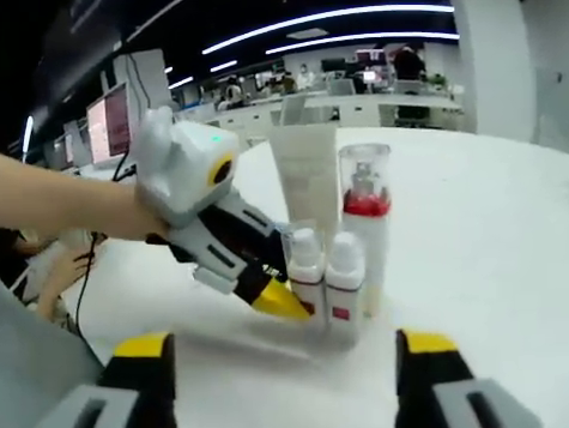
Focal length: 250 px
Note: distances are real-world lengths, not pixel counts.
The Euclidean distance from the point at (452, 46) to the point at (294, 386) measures 6837 mm.
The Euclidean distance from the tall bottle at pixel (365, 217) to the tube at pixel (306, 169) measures 61 mm.
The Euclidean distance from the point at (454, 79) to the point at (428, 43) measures 1057 mm.
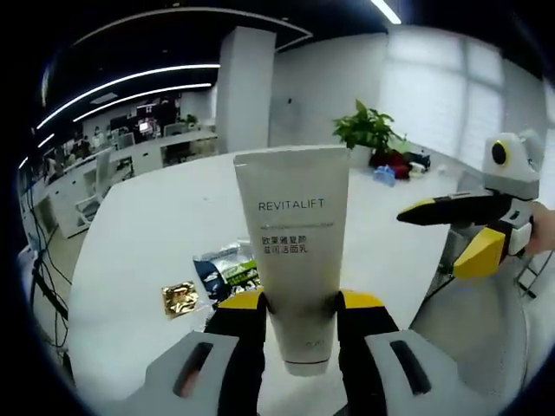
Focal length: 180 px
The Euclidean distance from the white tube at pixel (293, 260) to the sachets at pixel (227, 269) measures 263 mm.
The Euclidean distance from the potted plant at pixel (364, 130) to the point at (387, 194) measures 424 mm.
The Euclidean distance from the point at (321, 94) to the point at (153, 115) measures 3620 mm.
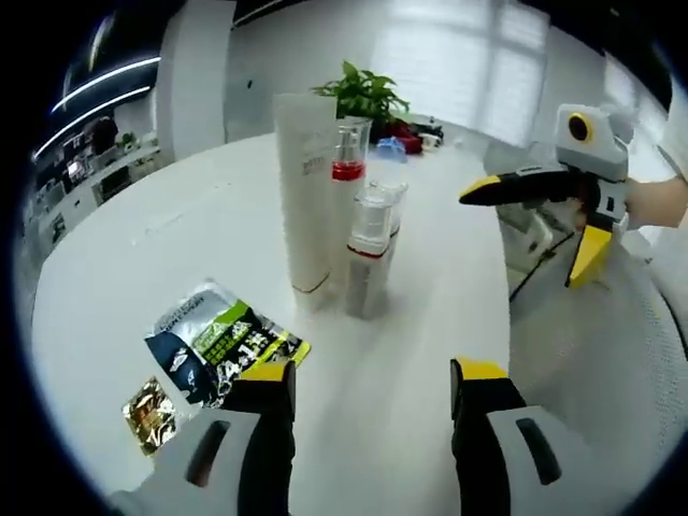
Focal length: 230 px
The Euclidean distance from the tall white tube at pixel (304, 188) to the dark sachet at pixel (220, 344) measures 158 mm.
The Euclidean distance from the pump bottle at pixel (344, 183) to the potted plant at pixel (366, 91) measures 831 mm.
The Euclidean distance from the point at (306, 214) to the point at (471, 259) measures 268 mm.
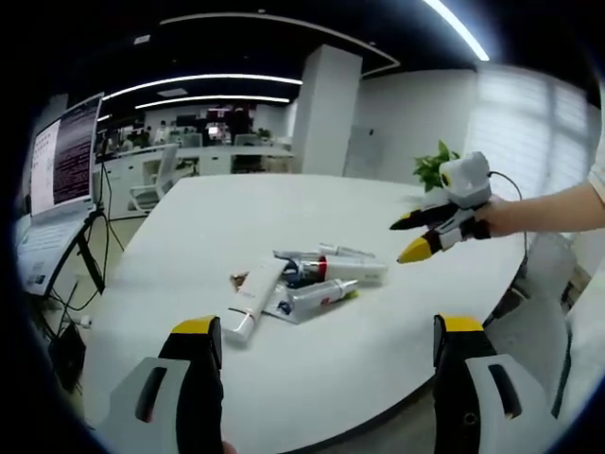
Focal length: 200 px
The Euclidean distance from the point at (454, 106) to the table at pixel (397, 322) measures 2693 mm.
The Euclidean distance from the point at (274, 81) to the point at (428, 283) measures 6397 mm.
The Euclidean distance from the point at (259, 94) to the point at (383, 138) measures 4492 mm.
